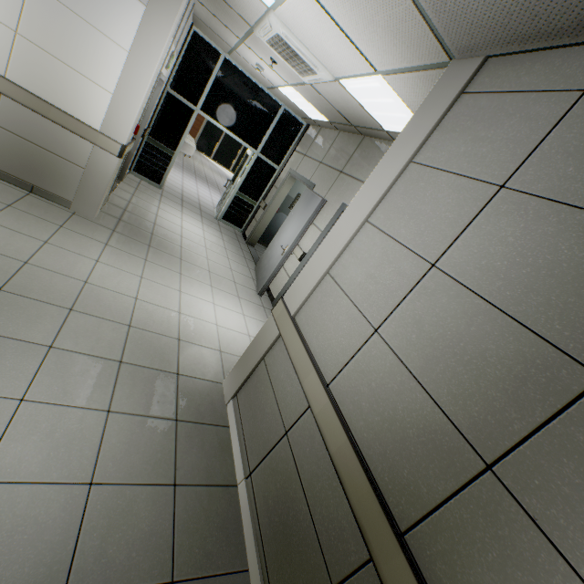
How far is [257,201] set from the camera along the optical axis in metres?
8.06

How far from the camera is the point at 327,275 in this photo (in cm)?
233

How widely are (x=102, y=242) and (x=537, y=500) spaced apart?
4580 mm

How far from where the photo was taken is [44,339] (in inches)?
89.4

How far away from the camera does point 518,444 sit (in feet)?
3.46

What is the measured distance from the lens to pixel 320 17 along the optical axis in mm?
2605

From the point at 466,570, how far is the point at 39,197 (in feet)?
17.4

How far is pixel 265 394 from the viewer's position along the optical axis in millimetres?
2400

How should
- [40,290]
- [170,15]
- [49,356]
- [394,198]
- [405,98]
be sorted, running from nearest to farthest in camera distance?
[394,198] → [49,356] → [40,290] → [405,98] → [170,15]

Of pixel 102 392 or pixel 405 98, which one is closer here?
pixel 102 392

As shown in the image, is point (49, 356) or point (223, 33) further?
point (223, 33)

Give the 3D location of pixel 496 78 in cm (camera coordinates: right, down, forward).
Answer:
(120, -125, 171)

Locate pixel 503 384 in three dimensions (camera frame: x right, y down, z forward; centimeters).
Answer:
(84, 37, 116)

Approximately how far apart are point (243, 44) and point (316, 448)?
234 inches

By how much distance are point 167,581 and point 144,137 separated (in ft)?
22.9

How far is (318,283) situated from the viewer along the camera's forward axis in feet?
7.73

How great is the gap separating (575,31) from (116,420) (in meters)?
3.41

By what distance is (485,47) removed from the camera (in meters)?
1.74

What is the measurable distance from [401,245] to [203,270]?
378cm

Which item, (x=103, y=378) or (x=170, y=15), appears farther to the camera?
(x=170, y=15)

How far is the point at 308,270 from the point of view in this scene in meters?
2.50

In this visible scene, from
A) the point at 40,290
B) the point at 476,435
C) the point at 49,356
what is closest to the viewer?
the point at 476,435

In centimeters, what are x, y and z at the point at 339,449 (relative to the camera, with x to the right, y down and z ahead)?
(26, 85, 158)
